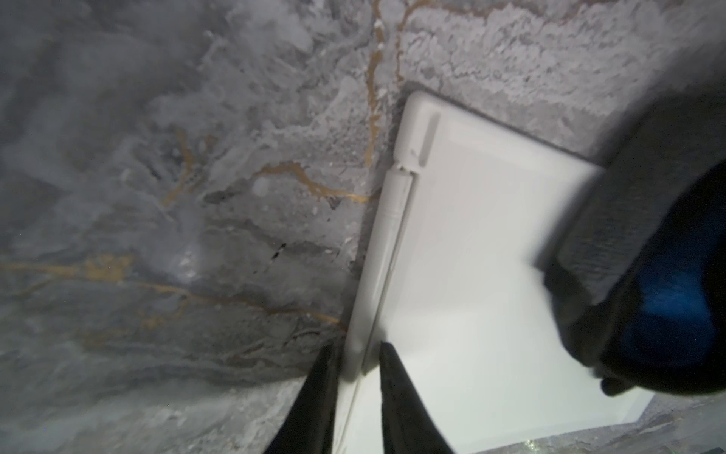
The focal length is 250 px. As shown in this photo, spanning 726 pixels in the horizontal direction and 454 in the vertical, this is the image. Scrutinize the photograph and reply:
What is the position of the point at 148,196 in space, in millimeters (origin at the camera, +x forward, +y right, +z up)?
(60, -49, 5)

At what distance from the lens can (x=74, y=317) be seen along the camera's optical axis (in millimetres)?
61

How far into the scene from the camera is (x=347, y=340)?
88 mm

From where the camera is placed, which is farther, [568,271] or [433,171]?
[568,271]

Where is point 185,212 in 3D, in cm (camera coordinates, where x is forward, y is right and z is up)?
(6.3, -4.3, 0.1)

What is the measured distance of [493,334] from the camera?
108 mm

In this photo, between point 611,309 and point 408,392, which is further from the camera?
point 611,309

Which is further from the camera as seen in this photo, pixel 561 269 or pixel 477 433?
pixel 477 433

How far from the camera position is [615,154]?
0.097 m

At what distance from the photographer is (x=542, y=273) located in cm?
10.5

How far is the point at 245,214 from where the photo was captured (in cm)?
6.8

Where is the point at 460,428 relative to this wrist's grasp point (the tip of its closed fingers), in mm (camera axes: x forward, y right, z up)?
(30, 50, -47)

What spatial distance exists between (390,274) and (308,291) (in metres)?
0.027

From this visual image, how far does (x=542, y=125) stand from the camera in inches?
3.46

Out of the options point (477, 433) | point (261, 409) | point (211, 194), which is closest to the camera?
point (211, 194)

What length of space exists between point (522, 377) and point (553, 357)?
1.8 centimetres

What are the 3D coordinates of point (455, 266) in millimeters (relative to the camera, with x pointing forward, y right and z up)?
(91, 34, -16)

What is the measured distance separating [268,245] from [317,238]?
0.55 inches

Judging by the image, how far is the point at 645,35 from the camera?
3.38 inches

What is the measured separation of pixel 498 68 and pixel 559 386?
5.97 inches

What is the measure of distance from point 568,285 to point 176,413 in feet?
0.480

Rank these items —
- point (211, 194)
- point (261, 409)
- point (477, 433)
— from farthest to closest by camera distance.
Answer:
point (477, 433), point (261, 409), point (211, 194)

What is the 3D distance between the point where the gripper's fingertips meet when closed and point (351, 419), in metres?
0.024

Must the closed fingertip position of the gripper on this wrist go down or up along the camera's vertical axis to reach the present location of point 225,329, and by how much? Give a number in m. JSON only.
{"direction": "up", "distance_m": 0.019}

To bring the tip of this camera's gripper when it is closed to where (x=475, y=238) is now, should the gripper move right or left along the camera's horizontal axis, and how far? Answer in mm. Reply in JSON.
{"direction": "right", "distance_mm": 41}

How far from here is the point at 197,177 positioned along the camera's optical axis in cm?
6.2

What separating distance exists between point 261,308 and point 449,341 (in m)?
0.073
